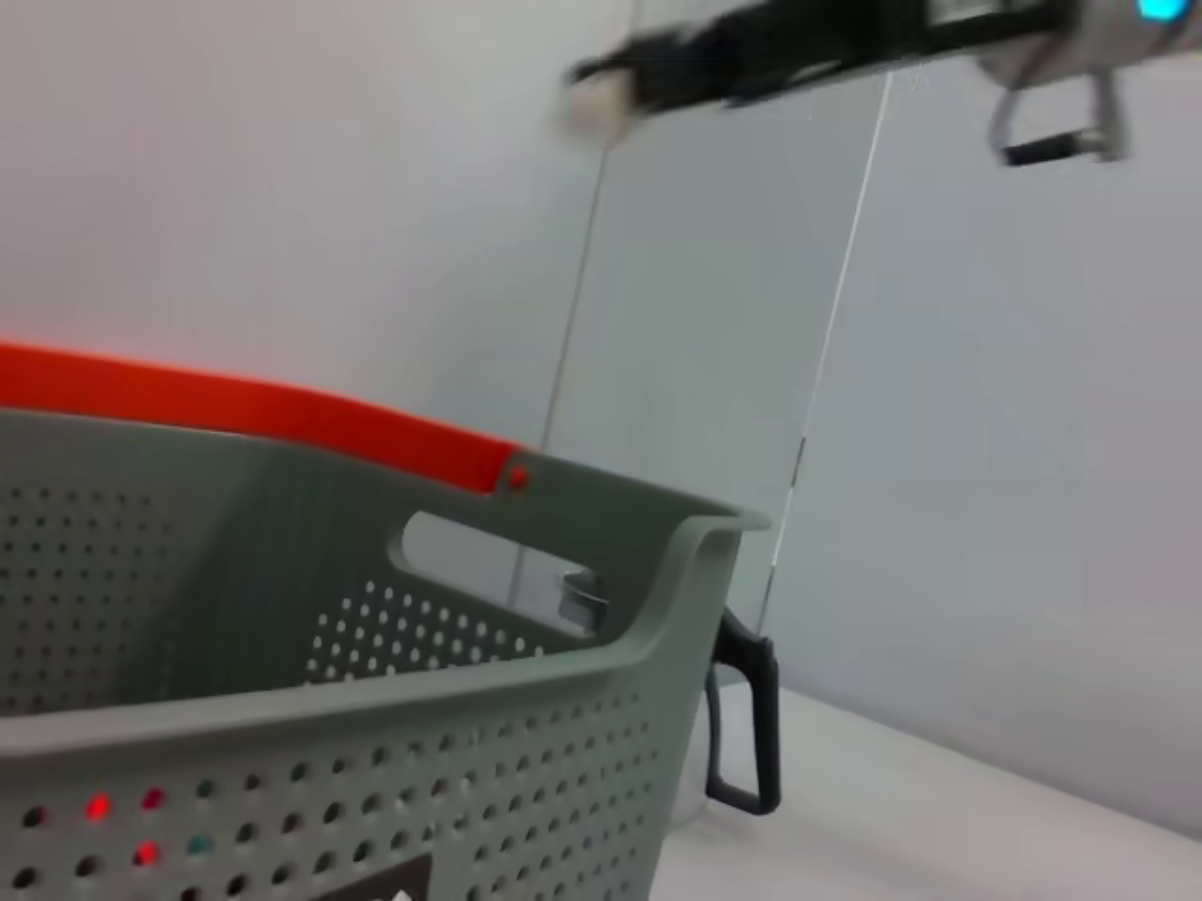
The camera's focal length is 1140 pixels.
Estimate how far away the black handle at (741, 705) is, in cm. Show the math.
True size ≈ 10.1 cm
Endpoints: (740, 622), (744, 811)
Size in the image = √((744 − 740)² + (811 − 622)²) = 189 px
Distance = focal length × true size / size in the image = 1140 × 10.1 / 189 = 60.9 cm
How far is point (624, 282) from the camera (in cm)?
69.9
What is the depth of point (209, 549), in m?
0.484
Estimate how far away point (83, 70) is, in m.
0.415
